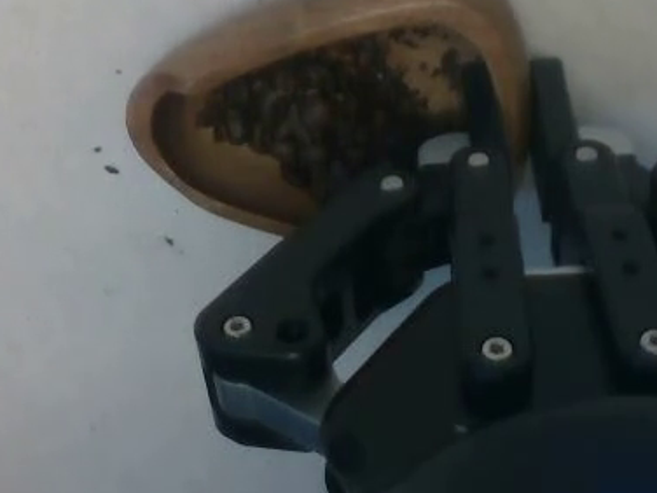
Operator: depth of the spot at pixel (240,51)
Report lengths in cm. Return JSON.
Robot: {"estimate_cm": 24.3}
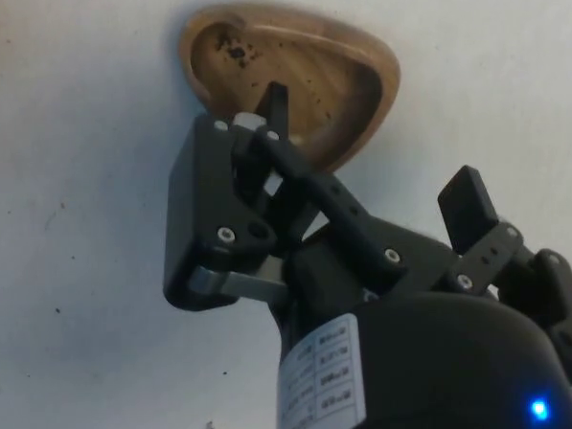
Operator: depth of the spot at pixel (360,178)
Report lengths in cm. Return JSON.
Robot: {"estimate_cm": 31.4}
